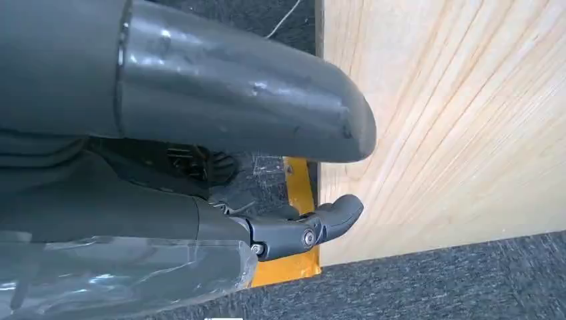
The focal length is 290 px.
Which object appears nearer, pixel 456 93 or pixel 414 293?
pixel 456 93

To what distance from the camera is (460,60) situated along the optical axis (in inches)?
5.08

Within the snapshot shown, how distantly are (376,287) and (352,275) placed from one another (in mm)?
56

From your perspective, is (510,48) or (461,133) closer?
(510,48)

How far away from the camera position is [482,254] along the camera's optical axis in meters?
0.61

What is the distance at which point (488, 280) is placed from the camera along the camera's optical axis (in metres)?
0.59

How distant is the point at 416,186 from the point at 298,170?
19.85 inches

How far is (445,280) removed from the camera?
601 millimetres

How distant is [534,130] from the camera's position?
19.5 centimetres

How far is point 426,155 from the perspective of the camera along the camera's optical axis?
0.690ft

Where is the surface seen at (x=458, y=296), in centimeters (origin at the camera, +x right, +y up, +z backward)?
(35.9, -27.5, -58.5)

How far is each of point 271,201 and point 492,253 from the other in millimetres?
504

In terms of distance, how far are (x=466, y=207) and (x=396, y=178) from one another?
0.18 m

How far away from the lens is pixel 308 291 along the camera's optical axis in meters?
0.62

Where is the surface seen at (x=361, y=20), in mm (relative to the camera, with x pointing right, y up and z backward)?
(29, 52, -105)

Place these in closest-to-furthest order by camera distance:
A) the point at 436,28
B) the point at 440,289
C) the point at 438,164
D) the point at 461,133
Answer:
1. the point at 436,28
2. the point at 461,133
3. the point at 438,164
4. the point at 440,289

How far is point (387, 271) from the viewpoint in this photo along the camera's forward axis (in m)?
0.62

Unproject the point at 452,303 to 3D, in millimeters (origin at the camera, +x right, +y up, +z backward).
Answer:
(344, -288, -581)

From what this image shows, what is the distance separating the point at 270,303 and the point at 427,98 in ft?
1.93

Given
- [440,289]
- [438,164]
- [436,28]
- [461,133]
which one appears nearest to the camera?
[436,28]

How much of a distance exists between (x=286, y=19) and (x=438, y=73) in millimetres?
1025

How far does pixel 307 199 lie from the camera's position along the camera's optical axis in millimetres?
728
